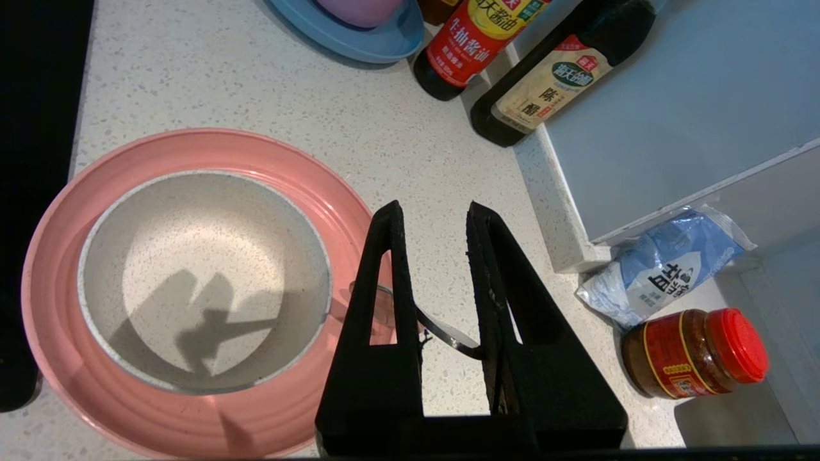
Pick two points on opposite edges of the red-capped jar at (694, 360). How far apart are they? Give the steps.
Real size ≈ 8.6 cm
Edge pixels: (689, 309), (699, 396)
Size in the image = √((699 - 689)² + (396 - 309)²) = 88 px
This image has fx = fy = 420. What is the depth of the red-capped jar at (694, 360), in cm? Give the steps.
Distance = focal length · real size / size in the image = 420 · 8.6 / 88 = 41.0 cm
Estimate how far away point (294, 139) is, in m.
0.335
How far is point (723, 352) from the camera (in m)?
0.388
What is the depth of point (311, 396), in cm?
24.8
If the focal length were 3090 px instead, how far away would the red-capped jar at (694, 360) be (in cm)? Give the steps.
Distance = focal length · real size / size in the image = 3090 · 8.6 / 88 = 302.0 cm
